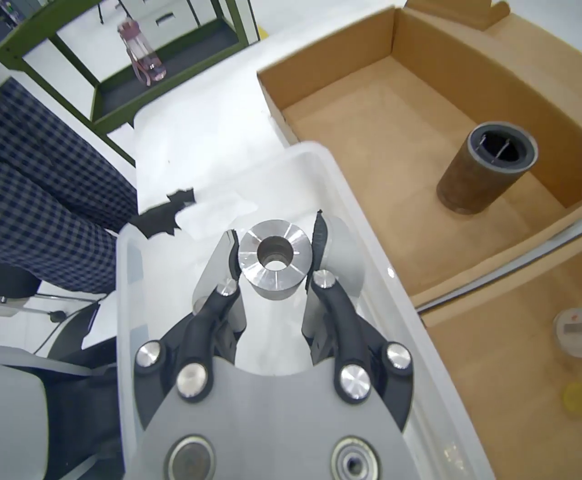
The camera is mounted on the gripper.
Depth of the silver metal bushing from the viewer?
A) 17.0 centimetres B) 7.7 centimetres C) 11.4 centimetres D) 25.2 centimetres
C)
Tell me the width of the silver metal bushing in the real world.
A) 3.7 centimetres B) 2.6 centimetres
A)
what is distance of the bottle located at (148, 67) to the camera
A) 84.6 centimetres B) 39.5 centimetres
A)
